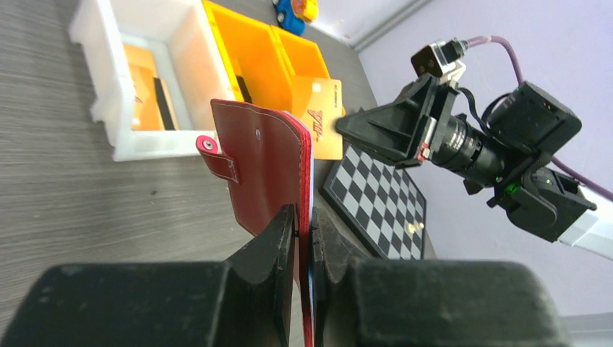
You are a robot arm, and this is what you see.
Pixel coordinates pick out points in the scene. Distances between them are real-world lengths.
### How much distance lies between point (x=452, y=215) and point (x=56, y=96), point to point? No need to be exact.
They're about 32 inches apart.

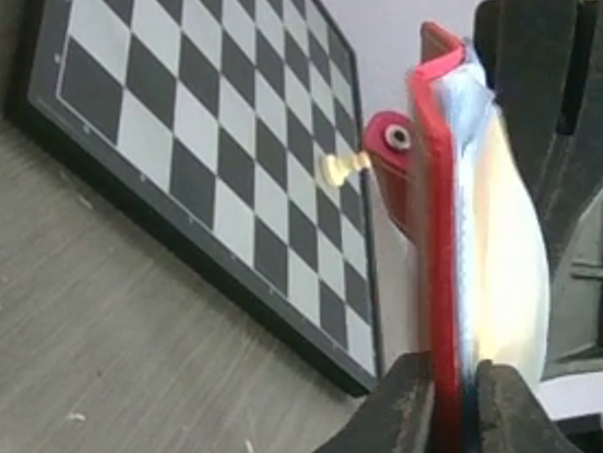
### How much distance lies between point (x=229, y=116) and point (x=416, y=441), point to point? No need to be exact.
They're about 17 inches apart.

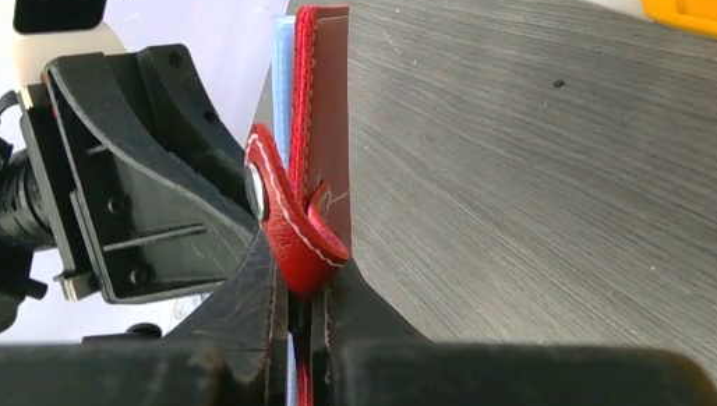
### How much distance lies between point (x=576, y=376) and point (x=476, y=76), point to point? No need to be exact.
They're about 13 inches apart.

